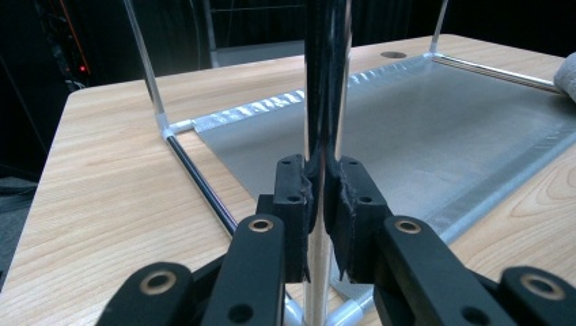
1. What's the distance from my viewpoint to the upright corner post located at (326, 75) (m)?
Approximately 0.076 m
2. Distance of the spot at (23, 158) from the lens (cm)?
Approximately 112.0 cm
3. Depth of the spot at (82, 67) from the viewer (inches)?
Approximately 64.2 in
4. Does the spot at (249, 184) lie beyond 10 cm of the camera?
Yes
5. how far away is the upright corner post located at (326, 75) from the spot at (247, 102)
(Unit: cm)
Approximately 32.9 cm
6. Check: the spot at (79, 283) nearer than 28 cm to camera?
Yes
